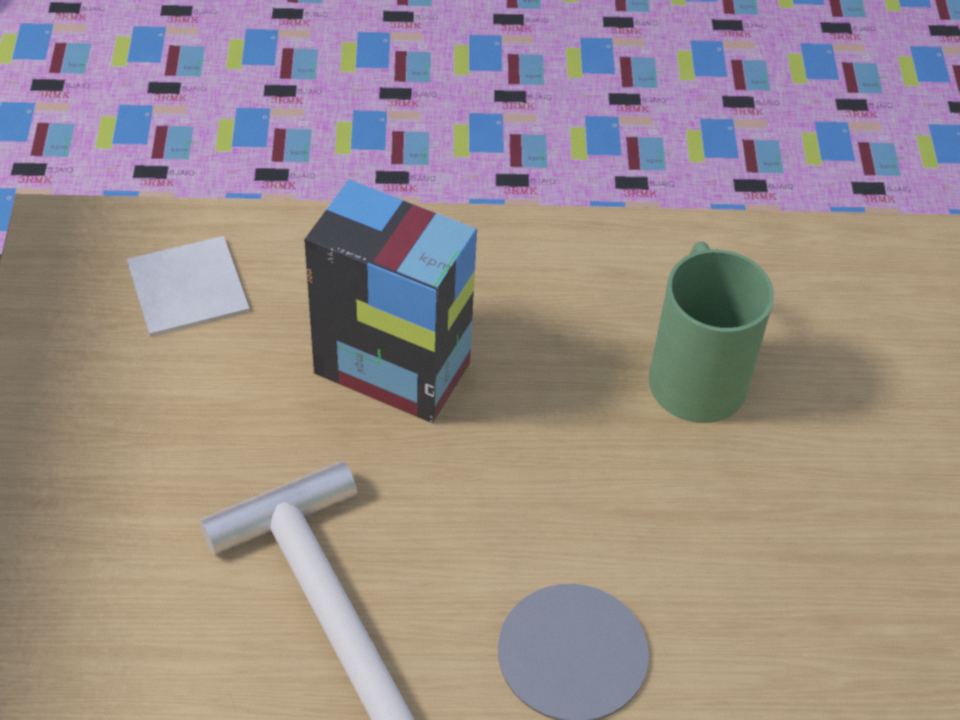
* **the mug seen at (705, 355) distance to camera:** 118 centimeters
* **the mug seen at (705, 355) width across:** 7 centimeters
* **physical length of the mug seen at (705, 355):** 13 centimeters
* **viewer distance to the tile seen at (187, 286):** 130 centimeters
* **the box seen at (390, 299) observed depth:** 114 centimeters
